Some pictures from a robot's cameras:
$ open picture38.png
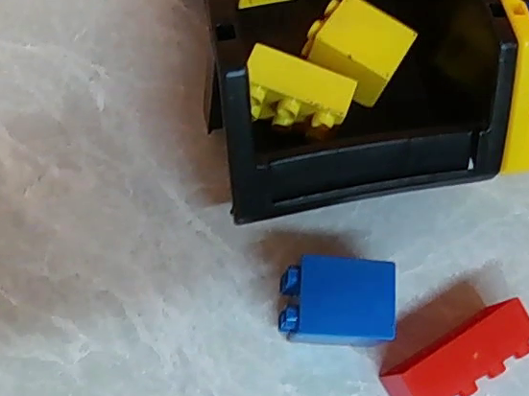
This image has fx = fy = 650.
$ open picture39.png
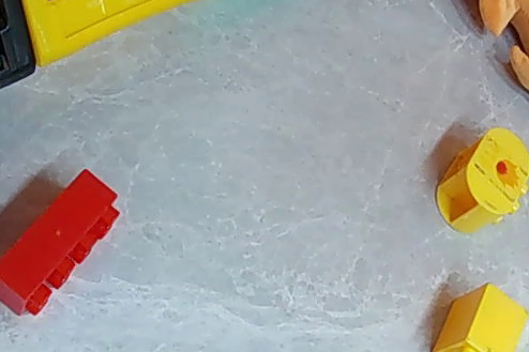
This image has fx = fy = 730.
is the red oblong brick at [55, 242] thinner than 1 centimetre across No.
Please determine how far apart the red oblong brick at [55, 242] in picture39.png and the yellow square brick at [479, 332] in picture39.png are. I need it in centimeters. 21.1 centimetres.
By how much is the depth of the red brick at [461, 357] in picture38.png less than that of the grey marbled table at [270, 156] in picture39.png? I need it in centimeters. 12.4 centimetres.
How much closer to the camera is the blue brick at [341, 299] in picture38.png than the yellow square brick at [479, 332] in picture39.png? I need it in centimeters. 7.5 centimetres.
